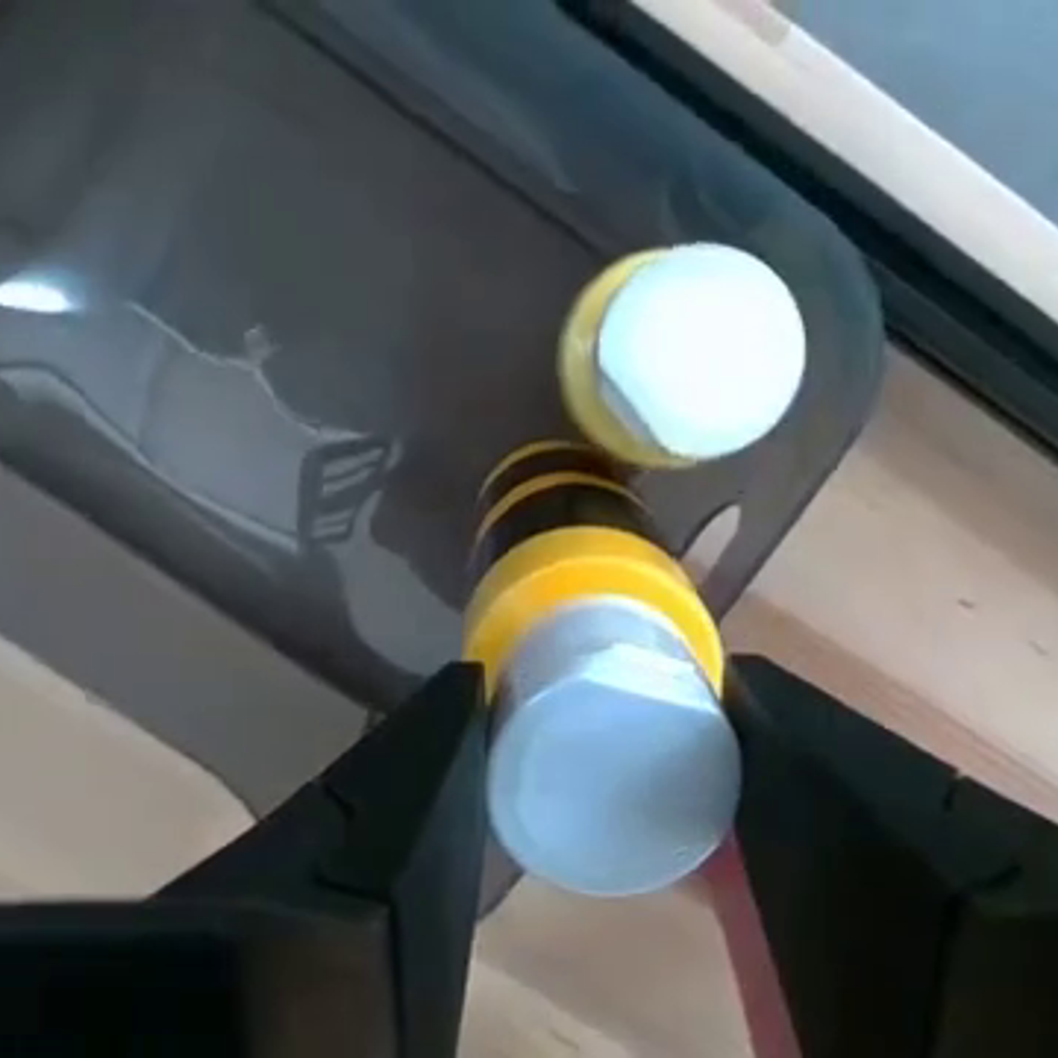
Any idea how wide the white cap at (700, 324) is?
2.7 cm.
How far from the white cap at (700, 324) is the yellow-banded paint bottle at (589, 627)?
4.3 cm.
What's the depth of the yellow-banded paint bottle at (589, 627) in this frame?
10.8 cm.
